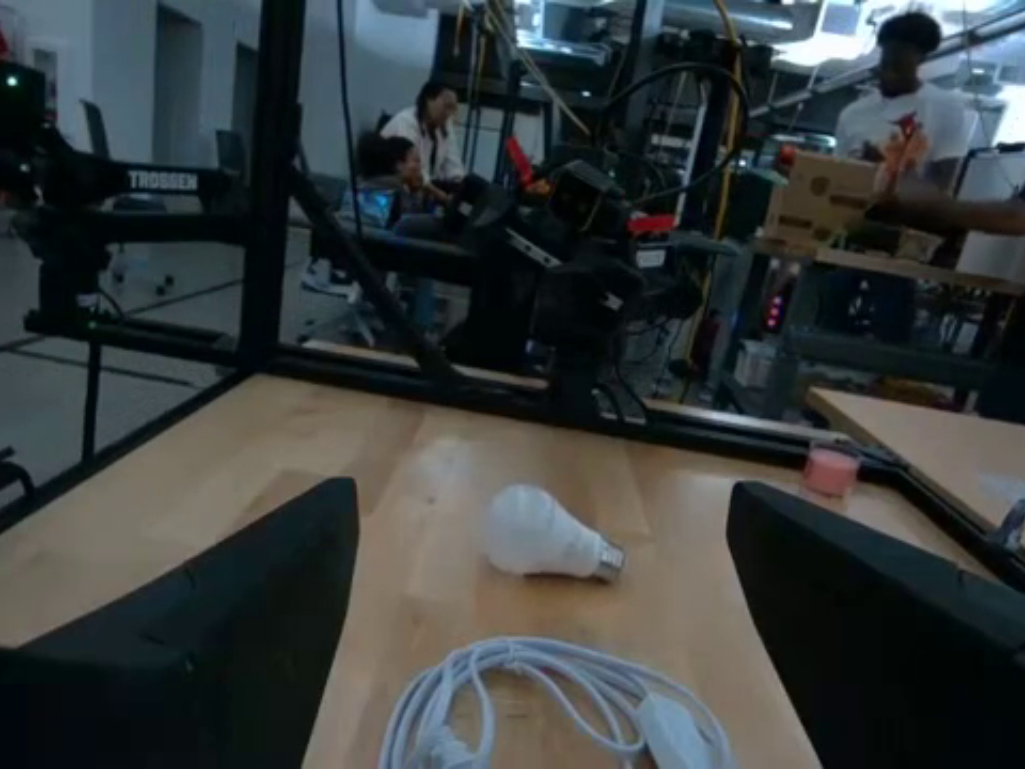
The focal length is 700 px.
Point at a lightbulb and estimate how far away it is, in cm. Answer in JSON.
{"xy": [541, 543], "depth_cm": 45.3}
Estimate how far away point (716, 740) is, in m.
0.32
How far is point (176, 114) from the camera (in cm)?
465.3
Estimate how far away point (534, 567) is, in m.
0.46
